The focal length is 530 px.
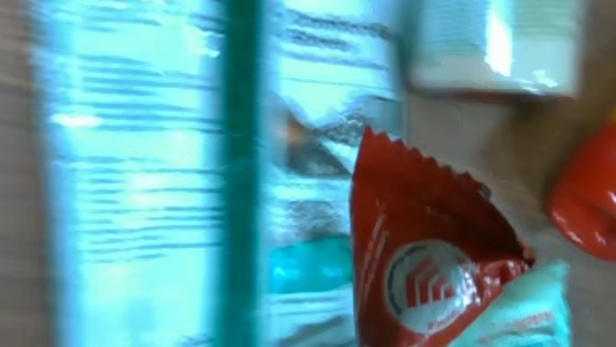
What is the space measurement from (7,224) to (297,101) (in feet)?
0.359

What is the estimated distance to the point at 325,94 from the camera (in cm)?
21.1

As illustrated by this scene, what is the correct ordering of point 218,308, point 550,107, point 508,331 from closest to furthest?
point 218,308
point 508,331
point 550,107

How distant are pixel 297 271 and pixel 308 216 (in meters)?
0.023

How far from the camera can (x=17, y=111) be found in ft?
0.641

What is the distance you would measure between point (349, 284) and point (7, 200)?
12.8cm

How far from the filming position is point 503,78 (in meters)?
0.184

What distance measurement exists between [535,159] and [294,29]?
0.148m

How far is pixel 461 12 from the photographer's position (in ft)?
0.624

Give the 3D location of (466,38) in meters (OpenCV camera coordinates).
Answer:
(0.058, -0.050, 0.190)

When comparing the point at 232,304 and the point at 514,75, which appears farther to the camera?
the point at 232,304

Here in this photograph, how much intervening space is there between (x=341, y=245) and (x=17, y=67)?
13.0cm

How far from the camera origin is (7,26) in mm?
193

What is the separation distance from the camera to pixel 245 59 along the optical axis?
20.1 cm

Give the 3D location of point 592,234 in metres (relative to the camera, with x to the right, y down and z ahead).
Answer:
(0.142, 0.030, 0.244)

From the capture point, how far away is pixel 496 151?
0.259 m

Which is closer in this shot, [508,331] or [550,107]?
[508,331]

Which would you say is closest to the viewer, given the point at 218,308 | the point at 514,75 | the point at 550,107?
the point at 514,75

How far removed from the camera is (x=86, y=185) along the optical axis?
0.628ft

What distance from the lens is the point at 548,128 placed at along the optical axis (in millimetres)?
269

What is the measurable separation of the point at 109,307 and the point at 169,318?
2.1 centimetres

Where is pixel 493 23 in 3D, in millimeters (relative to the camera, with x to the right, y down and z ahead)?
(66, -54, 184)
